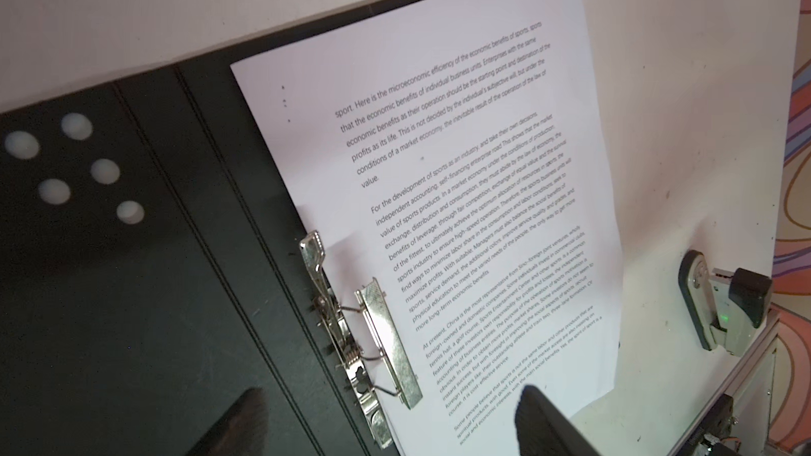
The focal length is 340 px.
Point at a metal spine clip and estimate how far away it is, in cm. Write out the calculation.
Pixel: (371, 295)
Edges: (333, 346), (392, 319)
Apparent span = √((392 - 333)² + (346 - 319)²) = 65 px
True span ≈ 3.2 cm
Distance from the camera = focal length · true span / apparent span = 340 · 3.2 / 65 = 16.7 cm
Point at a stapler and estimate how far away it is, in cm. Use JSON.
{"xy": [725, 297], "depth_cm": 34.7}
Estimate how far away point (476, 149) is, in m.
0.196
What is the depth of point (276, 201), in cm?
14.6
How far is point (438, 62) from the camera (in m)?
0.174
